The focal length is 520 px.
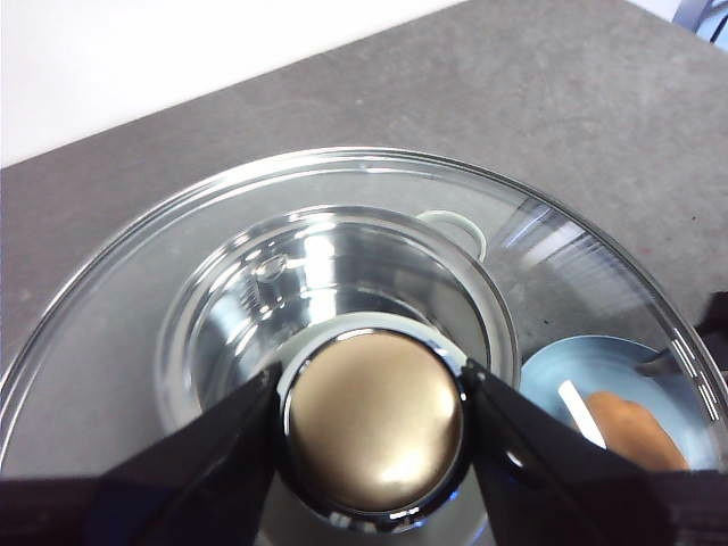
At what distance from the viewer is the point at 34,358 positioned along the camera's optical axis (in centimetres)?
16.0

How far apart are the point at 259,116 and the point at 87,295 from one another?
574mm

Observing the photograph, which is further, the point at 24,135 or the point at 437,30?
the point at 437,30

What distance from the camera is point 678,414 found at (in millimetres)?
453

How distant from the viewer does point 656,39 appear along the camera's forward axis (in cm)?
83.2

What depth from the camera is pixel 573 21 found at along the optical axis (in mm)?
862

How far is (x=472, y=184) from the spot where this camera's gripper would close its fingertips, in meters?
0.101

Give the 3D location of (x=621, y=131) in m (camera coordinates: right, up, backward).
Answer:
(0.333, 0.190, -0.694)

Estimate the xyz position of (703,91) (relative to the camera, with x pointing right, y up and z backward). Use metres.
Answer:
(0.480, 0.264, -0.750)

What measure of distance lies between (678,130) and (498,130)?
0.793ft

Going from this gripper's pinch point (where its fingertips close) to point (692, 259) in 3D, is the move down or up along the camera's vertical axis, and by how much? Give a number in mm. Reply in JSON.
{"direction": "up", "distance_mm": 42}

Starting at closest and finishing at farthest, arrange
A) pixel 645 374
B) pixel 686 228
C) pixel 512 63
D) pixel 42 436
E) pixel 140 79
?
1. pixel 42 436
2. pixel 645 374
3. pixel 686 228
4. pixel 140 79
5. pixel 512 63

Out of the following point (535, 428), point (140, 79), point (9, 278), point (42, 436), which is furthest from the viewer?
point (140, 79)

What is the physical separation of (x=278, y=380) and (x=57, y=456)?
41.2 cm

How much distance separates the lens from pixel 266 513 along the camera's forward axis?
0.121 m

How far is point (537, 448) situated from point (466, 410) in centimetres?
2.8

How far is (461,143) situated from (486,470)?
0.612m

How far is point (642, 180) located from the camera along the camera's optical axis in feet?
2.096

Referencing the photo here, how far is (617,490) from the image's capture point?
0.203 feet

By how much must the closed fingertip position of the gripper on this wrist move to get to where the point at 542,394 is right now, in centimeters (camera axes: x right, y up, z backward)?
(15.1, -8.1, -33.0)

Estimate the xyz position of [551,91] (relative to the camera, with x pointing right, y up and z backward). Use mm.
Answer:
(256, 261, -744)

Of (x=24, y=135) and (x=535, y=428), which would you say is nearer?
(x=535, y=428)

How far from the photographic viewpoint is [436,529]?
137 mm

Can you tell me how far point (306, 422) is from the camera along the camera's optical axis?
4.15 inches

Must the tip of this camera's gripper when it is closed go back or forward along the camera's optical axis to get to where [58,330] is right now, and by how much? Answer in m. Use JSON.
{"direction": "forward", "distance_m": 0.032}

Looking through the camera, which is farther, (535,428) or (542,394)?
(542,394)

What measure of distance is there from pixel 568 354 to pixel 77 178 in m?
0.583
